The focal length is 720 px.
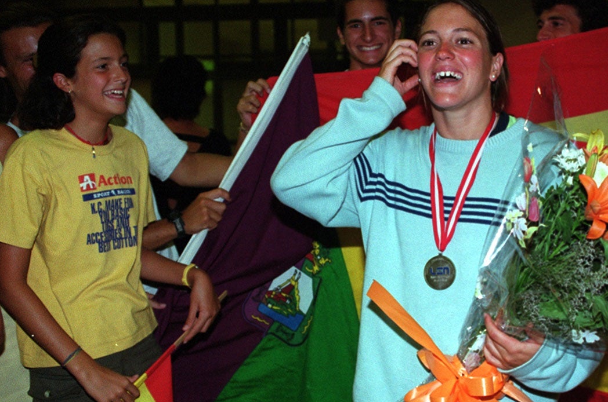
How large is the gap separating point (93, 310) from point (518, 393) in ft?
3.78

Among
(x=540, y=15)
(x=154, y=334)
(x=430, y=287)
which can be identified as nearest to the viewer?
(x=430, y=287)

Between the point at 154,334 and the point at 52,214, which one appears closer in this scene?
the point at 52,214

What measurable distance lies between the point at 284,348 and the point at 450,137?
3.64 feet

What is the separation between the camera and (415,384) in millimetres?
1720

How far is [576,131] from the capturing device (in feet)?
9.01

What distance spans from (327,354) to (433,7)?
129 centimetres

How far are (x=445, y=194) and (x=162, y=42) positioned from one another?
8388mm

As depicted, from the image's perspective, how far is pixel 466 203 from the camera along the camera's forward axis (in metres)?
1.72

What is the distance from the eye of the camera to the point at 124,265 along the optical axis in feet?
6.90

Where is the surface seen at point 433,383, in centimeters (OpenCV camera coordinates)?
(29, 41, 161)

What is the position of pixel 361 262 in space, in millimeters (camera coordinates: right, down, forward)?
(213, 228, 2650)

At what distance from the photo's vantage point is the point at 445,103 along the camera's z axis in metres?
1.77

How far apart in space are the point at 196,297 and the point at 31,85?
806mm

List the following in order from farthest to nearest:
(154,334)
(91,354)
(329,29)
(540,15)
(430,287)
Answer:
1. (329,29)
2. (540,15)
3. (154,334)
4. (91,354)
5. (430,287)

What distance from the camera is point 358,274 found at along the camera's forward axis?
2.64m

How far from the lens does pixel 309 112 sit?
2592 millimetres

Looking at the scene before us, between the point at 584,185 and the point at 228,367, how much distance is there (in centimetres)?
154

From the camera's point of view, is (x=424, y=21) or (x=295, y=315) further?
(x=295, y=315)

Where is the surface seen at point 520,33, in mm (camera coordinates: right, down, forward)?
(2367, -1839, 7861)

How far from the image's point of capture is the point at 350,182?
197 centimetres

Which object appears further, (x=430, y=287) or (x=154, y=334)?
(x=154, y=334)

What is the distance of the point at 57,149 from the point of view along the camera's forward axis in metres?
2.05
